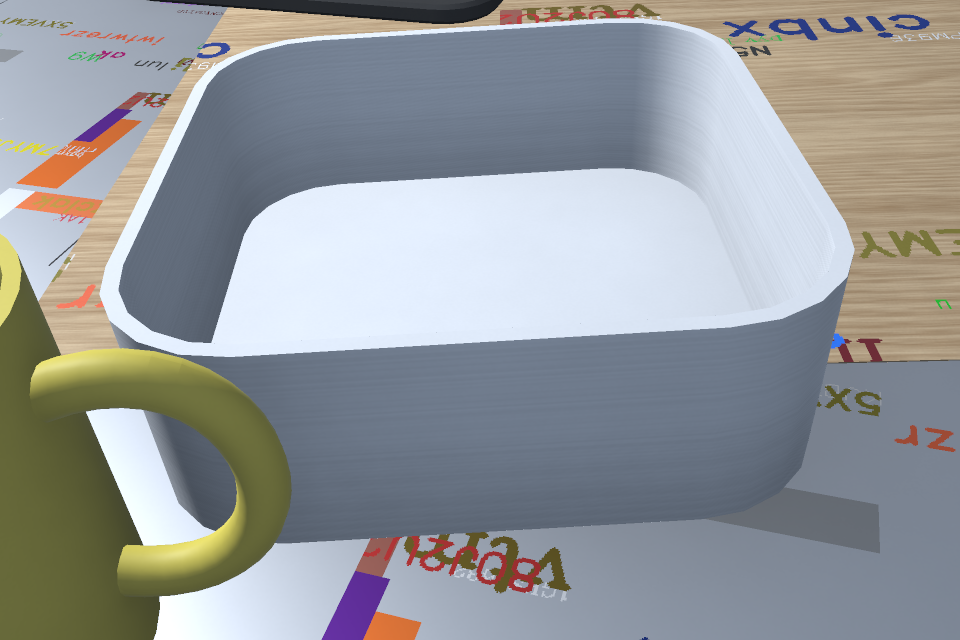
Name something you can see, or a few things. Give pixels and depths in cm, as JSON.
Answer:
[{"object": "bin", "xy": [489, 237], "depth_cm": 30.6}]

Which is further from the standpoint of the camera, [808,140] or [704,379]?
[808,140]

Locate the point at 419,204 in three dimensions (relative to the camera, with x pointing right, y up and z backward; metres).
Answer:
(-0.021, 0.040, -0.325)

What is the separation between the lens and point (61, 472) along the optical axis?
16.0 cm

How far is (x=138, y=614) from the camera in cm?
19.0

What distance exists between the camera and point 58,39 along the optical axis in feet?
1.565

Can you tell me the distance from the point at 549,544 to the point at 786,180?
0.107 metres

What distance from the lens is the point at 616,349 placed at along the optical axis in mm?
182

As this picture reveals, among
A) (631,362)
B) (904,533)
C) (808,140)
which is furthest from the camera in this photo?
(808,140)

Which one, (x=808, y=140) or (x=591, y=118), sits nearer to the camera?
(x=591, y=118)

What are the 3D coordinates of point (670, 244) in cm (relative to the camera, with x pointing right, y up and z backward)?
(6.1, 2.4, -29.8)

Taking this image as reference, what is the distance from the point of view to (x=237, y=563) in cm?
17.8

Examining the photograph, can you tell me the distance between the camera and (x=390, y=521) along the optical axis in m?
0.212

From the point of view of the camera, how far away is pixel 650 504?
211 millimetres

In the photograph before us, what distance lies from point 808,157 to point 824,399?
0.432 feet

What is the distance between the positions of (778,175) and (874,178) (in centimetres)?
11.2

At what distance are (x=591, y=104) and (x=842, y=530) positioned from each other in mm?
172

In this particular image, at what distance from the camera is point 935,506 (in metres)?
0.215
